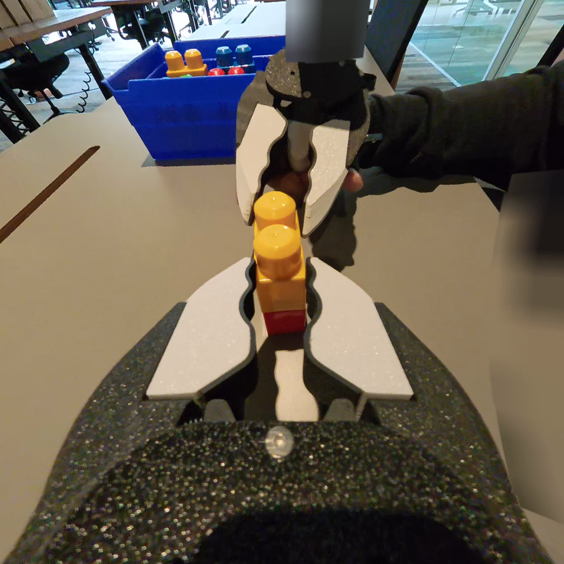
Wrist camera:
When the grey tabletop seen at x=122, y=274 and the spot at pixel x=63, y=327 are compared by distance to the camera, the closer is the spot at pixel x=63, y=327.
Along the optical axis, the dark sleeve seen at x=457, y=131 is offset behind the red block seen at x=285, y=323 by 86 millimeters.
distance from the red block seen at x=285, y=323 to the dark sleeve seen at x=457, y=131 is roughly 296 millimeters
